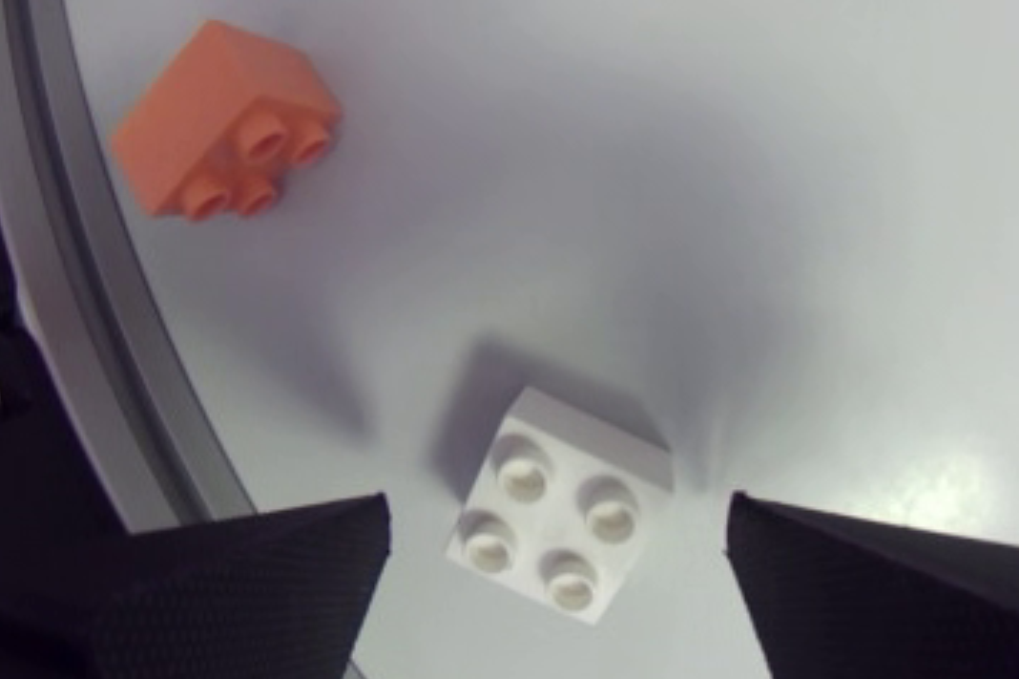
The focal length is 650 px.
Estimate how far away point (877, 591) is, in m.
0.062
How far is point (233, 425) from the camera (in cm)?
13.8
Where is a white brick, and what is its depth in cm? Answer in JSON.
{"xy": [556, 505], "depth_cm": 10.9}
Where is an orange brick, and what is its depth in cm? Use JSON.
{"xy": [227, 124], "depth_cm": 9.0}
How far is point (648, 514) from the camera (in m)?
0.107
